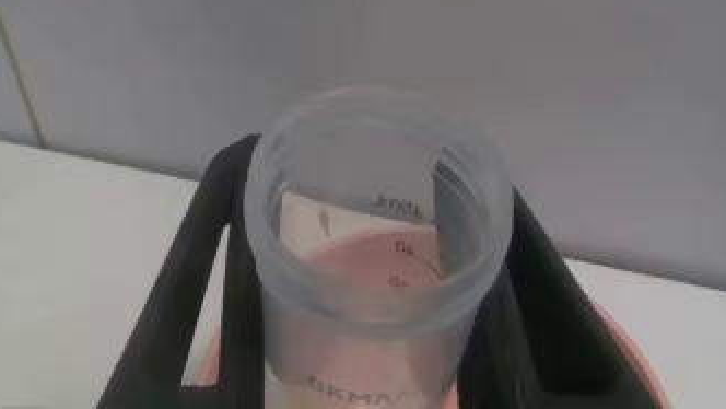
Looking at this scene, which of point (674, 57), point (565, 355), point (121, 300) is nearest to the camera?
point (565, 355)

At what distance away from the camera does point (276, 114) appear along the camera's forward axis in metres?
0.323

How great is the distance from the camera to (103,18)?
0.297m

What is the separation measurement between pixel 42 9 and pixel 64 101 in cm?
5.7

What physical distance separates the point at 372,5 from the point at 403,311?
20.1 centimetres

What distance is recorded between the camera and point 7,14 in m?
0.304

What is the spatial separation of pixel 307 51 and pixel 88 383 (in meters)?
0.166

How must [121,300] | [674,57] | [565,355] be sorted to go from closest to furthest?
[565,355] < [674,57] < [121,300]

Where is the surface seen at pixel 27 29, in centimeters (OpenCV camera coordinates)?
(-15.3, -8.0, 30.9)

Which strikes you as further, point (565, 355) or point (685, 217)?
point (685, 217)

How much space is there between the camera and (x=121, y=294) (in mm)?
318

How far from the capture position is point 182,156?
0.357m

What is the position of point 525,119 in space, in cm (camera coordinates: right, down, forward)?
(6.6, -3.5, 29.8)

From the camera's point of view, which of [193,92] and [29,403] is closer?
[29,403]

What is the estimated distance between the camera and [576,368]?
85 mm

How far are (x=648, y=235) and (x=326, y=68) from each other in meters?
0.168

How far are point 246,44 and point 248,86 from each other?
0.024 metres

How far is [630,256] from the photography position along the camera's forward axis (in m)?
0.354

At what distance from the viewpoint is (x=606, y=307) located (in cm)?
34.4

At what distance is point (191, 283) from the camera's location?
0.091 m

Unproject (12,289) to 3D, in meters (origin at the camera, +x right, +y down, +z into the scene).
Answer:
(-0.161, 0.039, 0.312)

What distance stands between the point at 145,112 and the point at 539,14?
18.7cm

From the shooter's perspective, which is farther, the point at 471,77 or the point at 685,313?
the point at 685,313
